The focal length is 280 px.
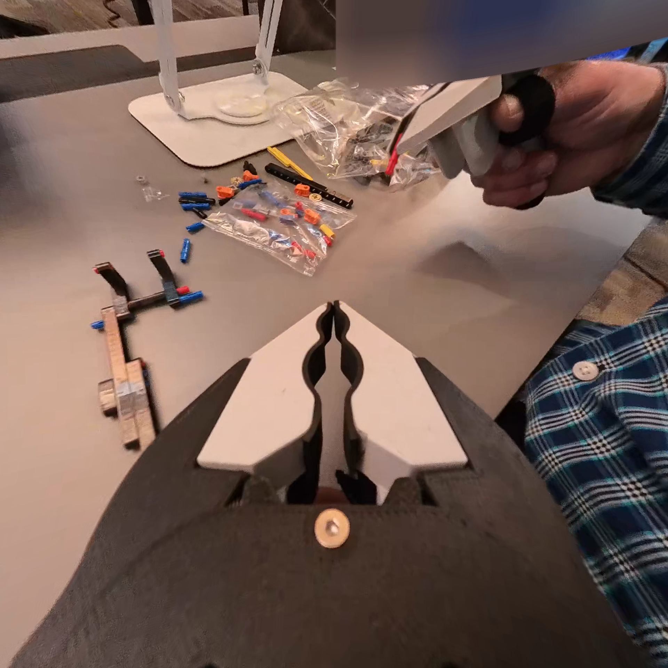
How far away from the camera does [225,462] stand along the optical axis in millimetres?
64

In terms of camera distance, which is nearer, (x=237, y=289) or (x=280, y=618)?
(x=280, y=618)

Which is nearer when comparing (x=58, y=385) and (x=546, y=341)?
(x=58, y=385)

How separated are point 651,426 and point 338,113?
40.8 centimetres

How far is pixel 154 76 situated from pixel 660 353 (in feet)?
1.968

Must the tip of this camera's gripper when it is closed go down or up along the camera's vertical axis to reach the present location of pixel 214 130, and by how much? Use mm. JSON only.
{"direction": "up", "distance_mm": 220}

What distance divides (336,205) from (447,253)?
0.394 ft

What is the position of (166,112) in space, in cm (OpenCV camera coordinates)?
(-19.9, -26.3, 33.2)

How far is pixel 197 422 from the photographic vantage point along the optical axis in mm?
73

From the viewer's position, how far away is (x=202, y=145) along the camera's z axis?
30.8 centimetres

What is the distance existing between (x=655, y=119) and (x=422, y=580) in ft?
1.049

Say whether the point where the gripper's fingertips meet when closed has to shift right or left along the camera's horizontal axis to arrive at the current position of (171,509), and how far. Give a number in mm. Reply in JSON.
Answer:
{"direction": "left", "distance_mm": 32}

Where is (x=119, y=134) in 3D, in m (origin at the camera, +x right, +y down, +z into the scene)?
(-0.236, -0.220, 0.308)

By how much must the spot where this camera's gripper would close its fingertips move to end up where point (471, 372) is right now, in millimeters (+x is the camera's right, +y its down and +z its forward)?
(102, 44, 55)

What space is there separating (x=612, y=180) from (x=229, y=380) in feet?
1.070

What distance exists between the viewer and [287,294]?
0.740 feet

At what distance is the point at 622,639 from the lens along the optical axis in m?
0.041

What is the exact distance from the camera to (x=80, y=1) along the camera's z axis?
2.310 metres

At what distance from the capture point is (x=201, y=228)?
252 millimetres

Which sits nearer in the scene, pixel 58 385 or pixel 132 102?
pixel 58 385

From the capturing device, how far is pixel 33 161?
27.2 cm

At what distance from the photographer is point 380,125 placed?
34.7 cm

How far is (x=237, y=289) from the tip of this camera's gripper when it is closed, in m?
0.106

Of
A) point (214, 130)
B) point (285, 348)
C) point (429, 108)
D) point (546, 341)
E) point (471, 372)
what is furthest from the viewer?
point (214, 130)

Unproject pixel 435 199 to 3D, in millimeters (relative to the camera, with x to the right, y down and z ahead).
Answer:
(112, -149, 310)

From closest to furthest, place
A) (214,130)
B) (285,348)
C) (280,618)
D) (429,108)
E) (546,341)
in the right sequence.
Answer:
(280,618)
(285,348)
(429,108)
(546,341)
(214,130)

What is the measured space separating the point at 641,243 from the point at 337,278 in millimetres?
2091
